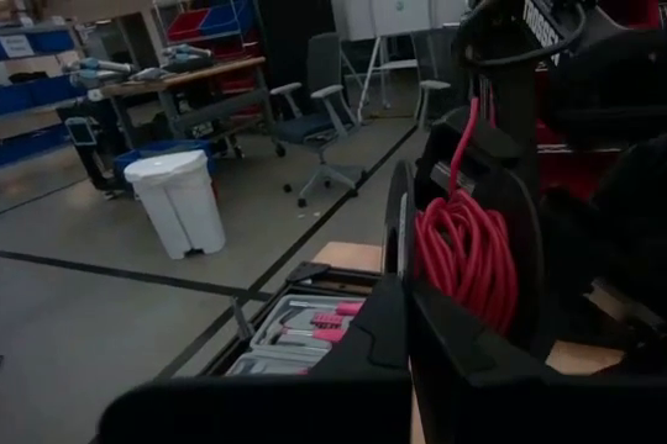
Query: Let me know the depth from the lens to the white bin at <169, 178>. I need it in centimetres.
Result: approximately 226.2 centimetres
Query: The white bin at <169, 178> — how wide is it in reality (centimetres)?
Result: approximately 39.8 centimetres
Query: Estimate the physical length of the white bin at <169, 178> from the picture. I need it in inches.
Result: approximately 24.3 inches
